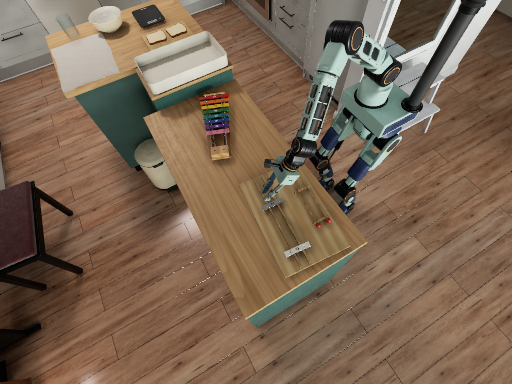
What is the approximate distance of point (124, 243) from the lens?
6.734 ft

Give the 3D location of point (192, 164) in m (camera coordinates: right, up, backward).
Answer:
(-0.314, 0.136, -1.366)

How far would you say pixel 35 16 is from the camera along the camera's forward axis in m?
2.70

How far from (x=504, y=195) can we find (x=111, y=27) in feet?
9.86

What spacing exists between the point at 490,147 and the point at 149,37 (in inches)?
108.21

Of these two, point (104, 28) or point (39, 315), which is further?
point (39, 315)

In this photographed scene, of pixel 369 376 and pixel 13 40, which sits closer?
pixel 369 376

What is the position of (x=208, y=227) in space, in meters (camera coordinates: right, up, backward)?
(-0.206, -0.154, -1.202)

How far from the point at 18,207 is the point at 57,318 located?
30.09 inches

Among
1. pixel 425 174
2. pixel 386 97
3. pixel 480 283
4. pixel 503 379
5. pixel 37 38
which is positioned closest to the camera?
pixel 386 97

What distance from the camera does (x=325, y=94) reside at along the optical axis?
0.87m

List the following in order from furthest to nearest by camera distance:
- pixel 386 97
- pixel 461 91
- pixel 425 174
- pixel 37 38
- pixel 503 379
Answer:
pixel 37 38 → pixel 461 91 → pixel 425 174 → pixel 503 379 → pixel 386 97

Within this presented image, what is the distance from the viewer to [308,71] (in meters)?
2.67

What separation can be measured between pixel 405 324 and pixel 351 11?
2.08 meters

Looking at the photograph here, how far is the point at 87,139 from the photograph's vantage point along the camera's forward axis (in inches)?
100.76

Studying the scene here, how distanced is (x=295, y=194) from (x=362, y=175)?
49.0 cm

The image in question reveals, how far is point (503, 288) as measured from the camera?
1.79 metres

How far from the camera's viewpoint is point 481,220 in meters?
2.01

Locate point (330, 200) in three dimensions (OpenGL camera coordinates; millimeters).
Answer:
(333, -38, -1238)

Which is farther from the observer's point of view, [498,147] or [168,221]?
[498,147]

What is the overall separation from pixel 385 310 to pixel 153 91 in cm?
189.7

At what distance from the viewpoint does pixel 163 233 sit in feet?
6.81

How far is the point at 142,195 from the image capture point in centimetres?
224.4
